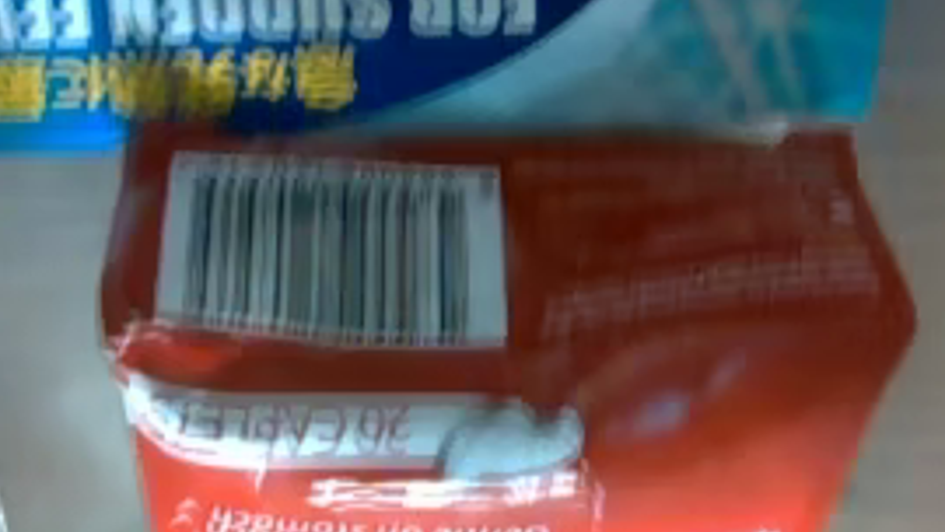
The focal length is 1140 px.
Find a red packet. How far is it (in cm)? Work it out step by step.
Location: (509, 358)
Edge pixels: (146, 470), (849, 467)
Size in the image = √((849 - 146)² + (470 - 467)²) = 703 px
Real size ≈ 7.0 cm
Distance = focal length · real size / size in the image = 1140 · 7.0 / 703 = 11.4 cm
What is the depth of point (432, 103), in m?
0.11
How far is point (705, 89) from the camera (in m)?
0.11
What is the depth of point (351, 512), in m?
0.11
